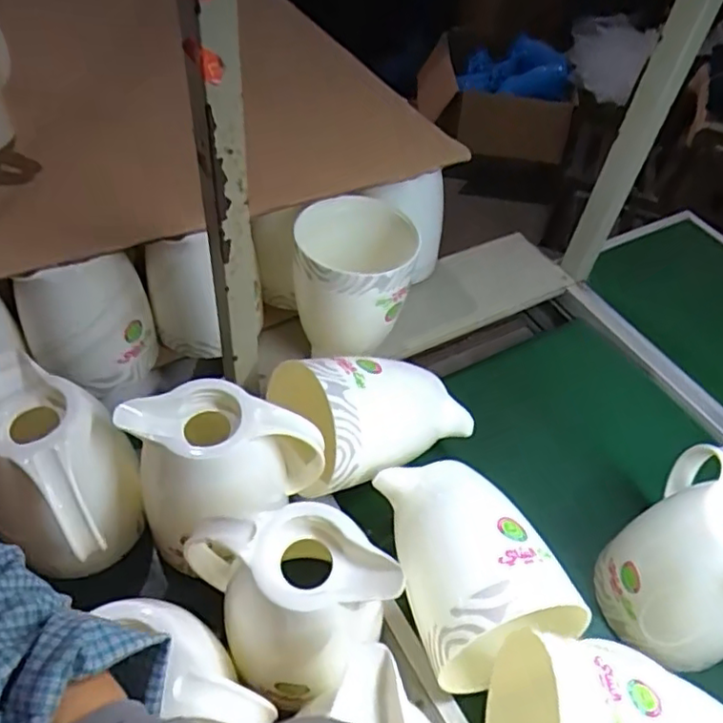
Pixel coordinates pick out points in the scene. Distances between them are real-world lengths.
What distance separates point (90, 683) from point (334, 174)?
842mm

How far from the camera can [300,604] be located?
0.465 m

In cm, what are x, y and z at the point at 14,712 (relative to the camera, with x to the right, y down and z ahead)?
(-15.8, 16.0, 28.4)

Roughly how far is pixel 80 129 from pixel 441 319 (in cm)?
53.8

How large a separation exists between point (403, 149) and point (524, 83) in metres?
1.805

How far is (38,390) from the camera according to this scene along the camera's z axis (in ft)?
1.854

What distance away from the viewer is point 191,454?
533mm

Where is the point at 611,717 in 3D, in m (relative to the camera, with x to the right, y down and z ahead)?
(0.190, 0.270, 0.473)

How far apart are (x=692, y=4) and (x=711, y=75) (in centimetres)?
168.0

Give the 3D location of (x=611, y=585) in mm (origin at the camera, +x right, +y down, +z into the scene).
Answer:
(261, 233, 650)

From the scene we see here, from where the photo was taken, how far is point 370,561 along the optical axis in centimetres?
49.8

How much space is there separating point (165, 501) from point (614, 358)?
628 millimetres

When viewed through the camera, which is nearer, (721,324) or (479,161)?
(721,324)

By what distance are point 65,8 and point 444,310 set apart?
56.7cm

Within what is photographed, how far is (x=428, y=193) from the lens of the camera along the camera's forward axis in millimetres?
835

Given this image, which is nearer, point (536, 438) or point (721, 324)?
point (536, 438)

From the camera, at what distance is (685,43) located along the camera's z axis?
0.739m

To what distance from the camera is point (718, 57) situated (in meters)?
2.113

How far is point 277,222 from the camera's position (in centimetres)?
71.4

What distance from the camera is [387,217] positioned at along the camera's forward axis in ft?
2.533

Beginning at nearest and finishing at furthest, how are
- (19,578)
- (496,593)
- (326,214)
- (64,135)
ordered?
(19,578), (496,593), (326,214), (64,135)

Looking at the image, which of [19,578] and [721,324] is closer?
[19,578]

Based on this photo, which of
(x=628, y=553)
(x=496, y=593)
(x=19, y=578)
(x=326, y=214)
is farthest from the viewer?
(x=326, y=214)
